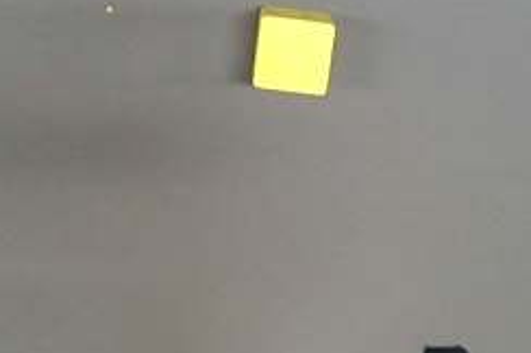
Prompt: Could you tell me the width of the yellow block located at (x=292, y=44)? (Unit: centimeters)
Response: roughly 4.9 cm

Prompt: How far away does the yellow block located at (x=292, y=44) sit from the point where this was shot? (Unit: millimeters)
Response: roughly 558 mm

